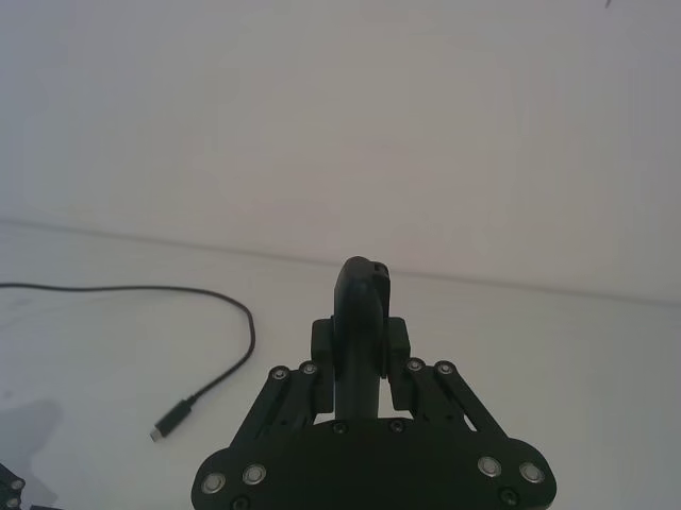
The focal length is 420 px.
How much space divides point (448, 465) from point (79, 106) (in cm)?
61.0

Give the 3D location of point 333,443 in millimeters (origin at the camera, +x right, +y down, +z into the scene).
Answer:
(-1, 48, 107)

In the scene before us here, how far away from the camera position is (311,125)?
0.465 m

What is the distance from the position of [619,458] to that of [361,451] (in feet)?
0.873

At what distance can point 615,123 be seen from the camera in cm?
39.2

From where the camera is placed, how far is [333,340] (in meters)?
0.160

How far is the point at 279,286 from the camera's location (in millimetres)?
448

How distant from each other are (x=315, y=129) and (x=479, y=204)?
0.199 metres

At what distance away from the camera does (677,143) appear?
38.7 centimetres

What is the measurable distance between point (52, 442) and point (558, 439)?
0.352 m

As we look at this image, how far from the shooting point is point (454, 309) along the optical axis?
41.0cm

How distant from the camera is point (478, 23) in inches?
15.25

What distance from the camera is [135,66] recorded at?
488 millimetres

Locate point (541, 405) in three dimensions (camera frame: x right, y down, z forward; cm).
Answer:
(15.3, 11.3, 31.4)

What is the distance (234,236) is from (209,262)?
0.074m

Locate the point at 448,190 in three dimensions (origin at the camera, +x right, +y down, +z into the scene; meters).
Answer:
(0.121, -0.071, 0.460)

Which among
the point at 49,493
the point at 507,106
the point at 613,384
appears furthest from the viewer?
the point at 507,106

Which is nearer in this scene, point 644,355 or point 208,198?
point 644,355

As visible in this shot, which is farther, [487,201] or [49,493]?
[487,201]

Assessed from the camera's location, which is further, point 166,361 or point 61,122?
point 61,122

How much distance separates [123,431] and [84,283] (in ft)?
0.749

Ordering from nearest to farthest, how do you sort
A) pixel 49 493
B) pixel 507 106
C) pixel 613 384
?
pixel 49 493 → pixel 613 384 → pixel 507 106

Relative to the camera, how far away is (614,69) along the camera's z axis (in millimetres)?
374
